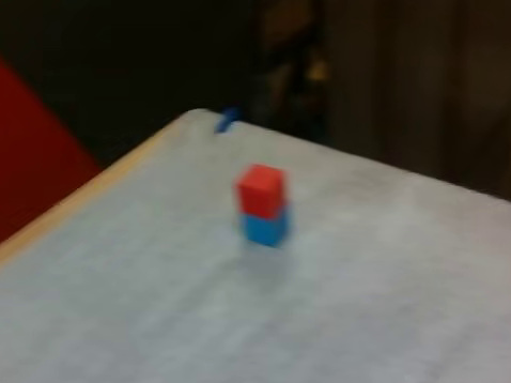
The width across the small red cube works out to 49 mm.
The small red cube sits 666 mm from the camera.
